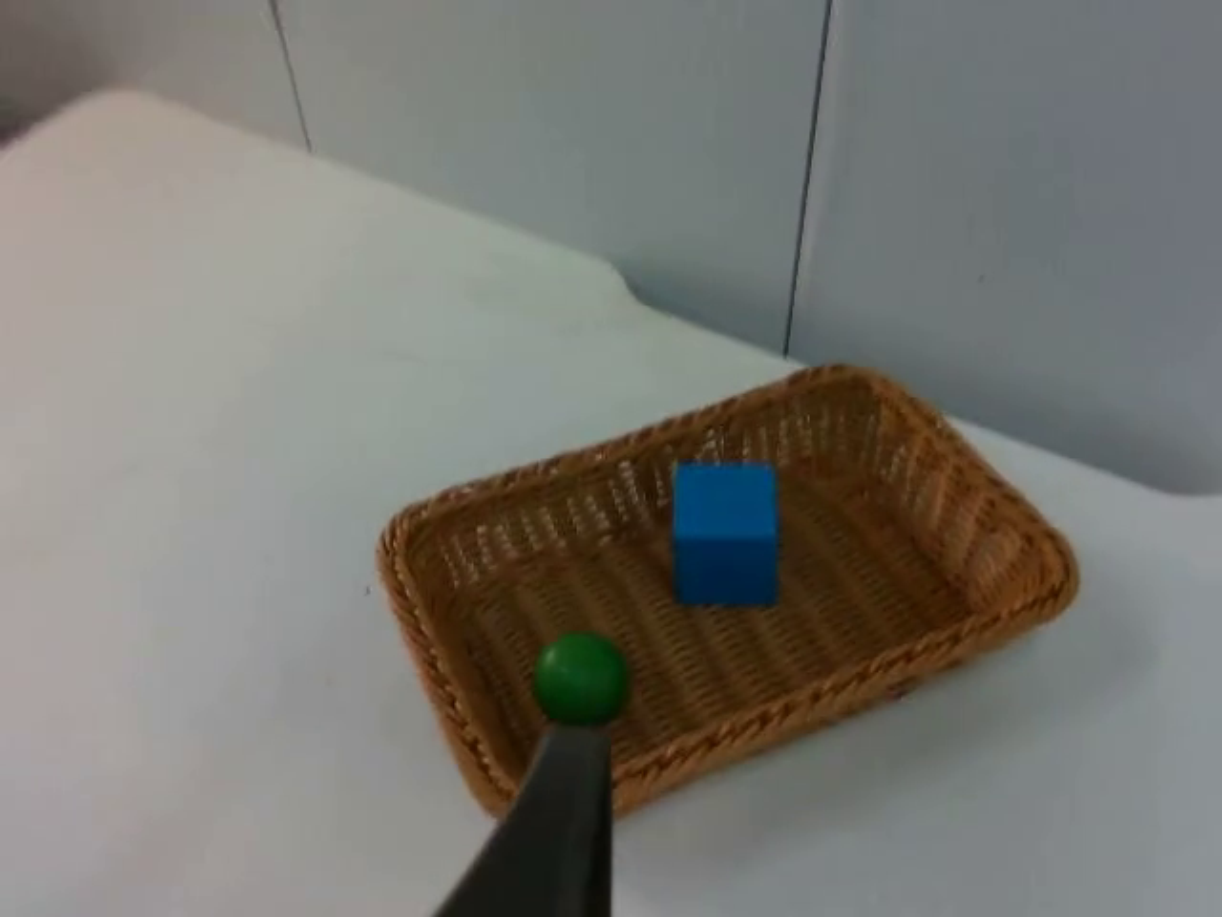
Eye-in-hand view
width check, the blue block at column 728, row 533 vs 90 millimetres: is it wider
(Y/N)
N
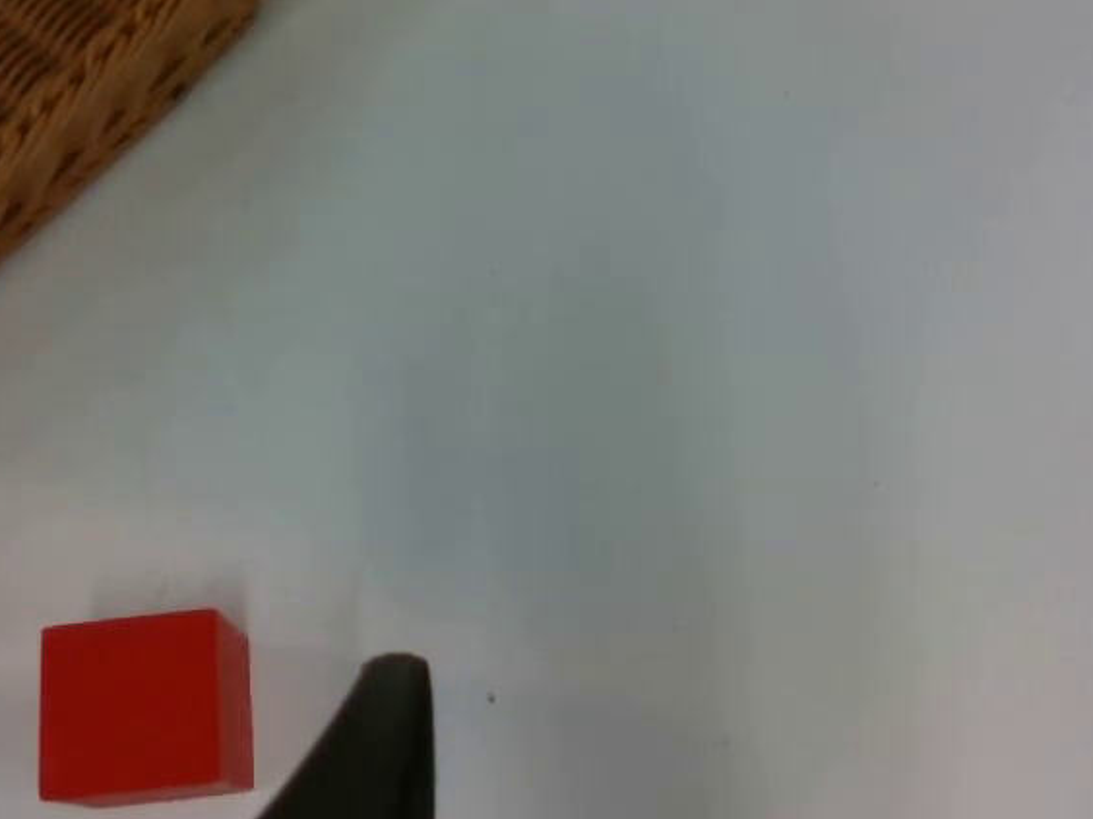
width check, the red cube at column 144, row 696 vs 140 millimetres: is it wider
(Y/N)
N
